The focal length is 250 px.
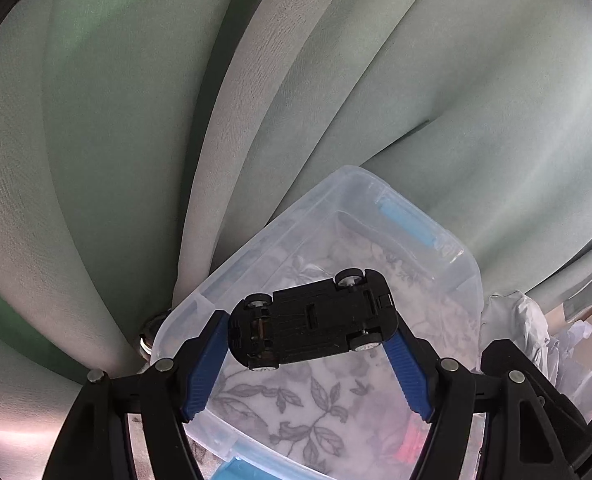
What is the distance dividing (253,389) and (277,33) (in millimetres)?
308

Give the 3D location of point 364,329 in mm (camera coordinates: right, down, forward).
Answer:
(27, 35, 93)

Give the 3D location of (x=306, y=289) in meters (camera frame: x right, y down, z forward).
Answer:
(0.005, 0.022, 0.109)

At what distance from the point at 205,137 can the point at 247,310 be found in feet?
0.462

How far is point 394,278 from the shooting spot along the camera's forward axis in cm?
43.2

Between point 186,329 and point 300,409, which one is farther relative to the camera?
point 300,409

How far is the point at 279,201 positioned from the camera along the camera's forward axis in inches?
13.96

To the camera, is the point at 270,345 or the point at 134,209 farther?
the point at 134,209

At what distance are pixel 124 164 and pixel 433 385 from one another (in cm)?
27.5

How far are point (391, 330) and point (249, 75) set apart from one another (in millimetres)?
173

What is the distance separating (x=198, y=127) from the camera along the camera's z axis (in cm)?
22.8

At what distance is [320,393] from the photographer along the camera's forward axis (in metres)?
0.250

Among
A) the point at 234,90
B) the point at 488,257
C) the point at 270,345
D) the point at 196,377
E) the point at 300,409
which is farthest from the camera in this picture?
the point at 488,257

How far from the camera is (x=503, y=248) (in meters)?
0.329

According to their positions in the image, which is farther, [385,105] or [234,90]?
[385,105]

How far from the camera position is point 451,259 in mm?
275

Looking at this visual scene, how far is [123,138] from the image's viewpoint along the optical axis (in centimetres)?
17.4

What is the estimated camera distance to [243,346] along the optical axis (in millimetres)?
102

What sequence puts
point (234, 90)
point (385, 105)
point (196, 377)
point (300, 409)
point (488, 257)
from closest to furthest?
point (196, 377)
point (234, 90)
point (300, 409)
point (385, 105)
point (488, 257)

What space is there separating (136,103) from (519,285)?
23.60 inches

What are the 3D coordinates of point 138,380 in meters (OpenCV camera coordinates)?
(-0.057, 0.050, 0.068)

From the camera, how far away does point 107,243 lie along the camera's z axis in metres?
0.244
